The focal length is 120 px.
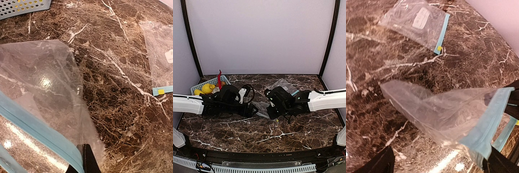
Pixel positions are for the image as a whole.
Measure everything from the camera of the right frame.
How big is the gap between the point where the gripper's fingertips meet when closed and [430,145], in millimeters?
134

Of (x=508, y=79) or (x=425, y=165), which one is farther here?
(x=508, y=79)

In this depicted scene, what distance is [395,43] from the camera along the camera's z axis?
27.8 cm

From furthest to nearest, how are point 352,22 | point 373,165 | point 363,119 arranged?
point 352,22
point 363,119
point 373,165

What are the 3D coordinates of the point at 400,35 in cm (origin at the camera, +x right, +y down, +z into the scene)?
(-8.2, -13.2, 29.5)

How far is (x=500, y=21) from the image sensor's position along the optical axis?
50.4cm

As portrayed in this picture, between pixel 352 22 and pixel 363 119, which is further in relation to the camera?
pixel 352 22

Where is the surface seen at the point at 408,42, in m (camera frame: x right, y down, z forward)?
(-0.059, -0.109, 0.293)

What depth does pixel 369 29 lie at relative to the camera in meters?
0.271

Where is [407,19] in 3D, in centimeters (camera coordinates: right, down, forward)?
(-7.1, -19.0, 31.1)

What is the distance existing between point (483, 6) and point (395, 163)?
0.741 meters

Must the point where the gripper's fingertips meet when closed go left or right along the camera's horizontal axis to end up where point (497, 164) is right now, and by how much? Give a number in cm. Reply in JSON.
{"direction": "right", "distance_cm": 4.0}

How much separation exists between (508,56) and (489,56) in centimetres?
13.6

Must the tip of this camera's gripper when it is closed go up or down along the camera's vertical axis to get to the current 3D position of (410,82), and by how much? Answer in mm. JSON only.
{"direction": "up", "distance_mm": 62}

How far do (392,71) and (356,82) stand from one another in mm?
77

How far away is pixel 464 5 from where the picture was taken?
50.4cm

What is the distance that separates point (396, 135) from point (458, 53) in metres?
0.263

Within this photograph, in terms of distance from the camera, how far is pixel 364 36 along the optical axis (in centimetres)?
25.8

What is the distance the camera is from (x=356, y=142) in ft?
0.564

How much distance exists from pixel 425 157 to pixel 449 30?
357 mm

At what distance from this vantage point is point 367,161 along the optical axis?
165mm

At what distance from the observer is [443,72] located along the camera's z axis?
28.9cm

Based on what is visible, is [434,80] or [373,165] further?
[434,80]

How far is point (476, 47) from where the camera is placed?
1.249 ft

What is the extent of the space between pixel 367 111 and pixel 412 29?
23.8 cm

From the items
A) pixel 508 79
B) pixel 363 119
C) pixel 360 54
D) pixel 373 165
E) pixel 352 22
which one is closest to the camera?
pixel 373 165

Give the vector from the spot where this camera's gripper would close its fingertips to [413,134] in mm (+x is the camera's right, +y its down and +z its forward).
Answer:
(-39, 33, 121)
